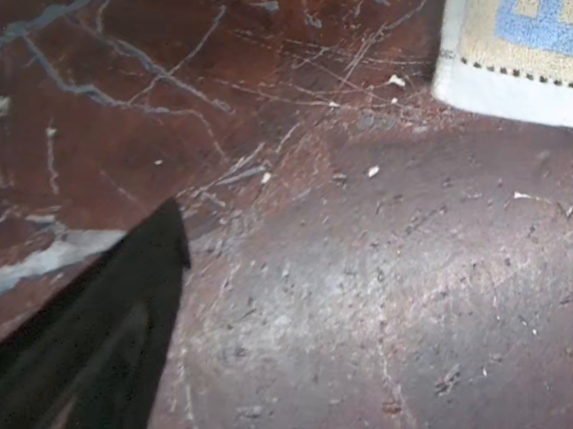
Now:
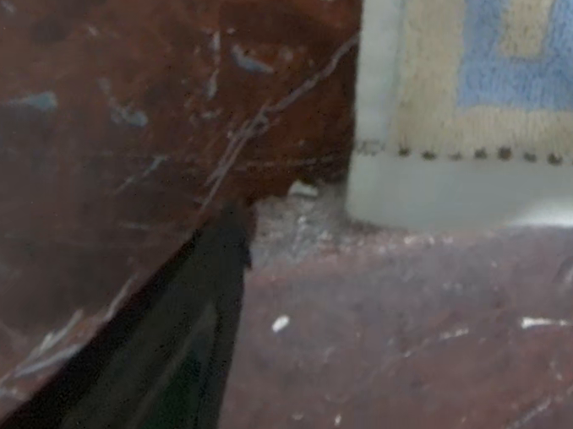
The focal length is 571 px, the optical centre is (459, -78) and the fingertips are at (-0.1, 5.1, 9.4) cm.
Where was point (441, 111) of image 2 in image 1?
[484, 41]
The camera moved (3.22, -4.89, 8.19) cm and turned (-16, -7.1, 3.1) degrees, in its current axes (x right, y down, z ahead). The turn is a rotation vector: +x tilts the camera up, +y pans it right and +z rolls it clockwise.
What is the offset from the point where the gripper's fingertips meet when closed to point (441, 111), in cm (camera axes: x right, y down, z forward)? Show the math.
In image 1: (484, 41)
Lens distortion: small
Corrected for the turn = (484, 41) rotated by (16, 7.1, -3.1) degrees = (557, -123)
Shift in y = -123 − 111 = -234 px
Pixels from centre = -123 − (-78) = -45 px
Depth = (focal length × move down − pixels from centre × move ahead) ÷ shift = (571 × (-4.89) − (-45) × 8.19) ÷ (-234) = (-2792.19 − (-368.55)) ÷ (-234) = -2423.64 ÷ (-234) = 10.4 cm
Right of the camera ≈ -0.3 cm
Down from the camera ≈ 3.2 cm
From the fingertips = (right, down, depth) − fingertips = (-0.3, 3.2, 10.4) − (-0.1, 5.1, 9.4) = (-0.2, -1.9, 1.0) cm
Between the fingers? no
